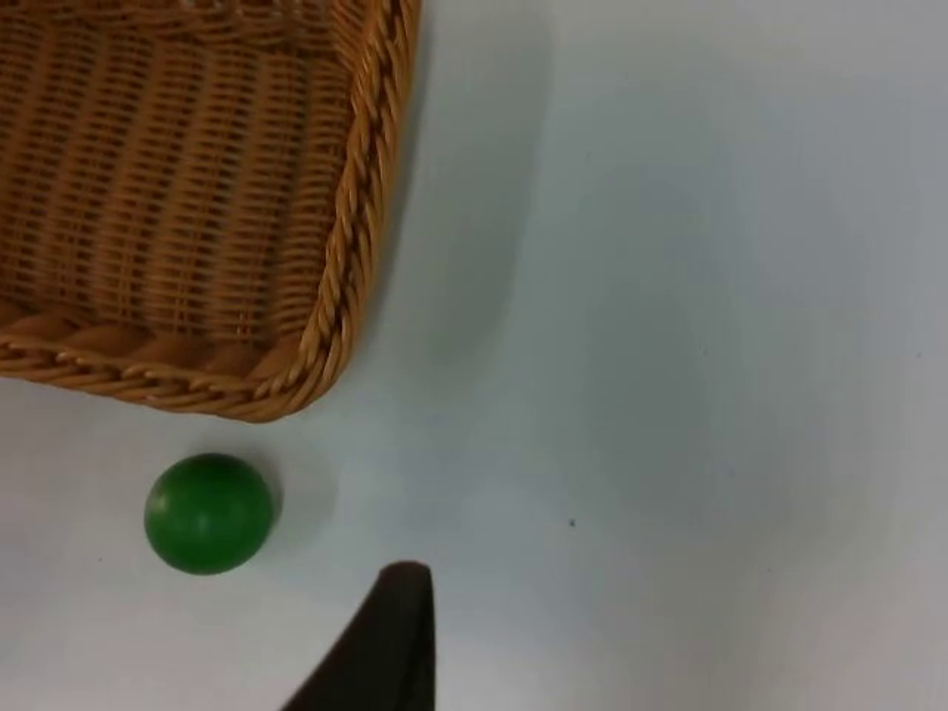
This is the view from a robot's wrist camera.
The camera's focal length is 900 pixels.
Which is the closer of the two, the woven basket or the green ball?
The closer one is the green ball.
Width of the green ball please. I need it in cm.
Something like 4.5 cm.
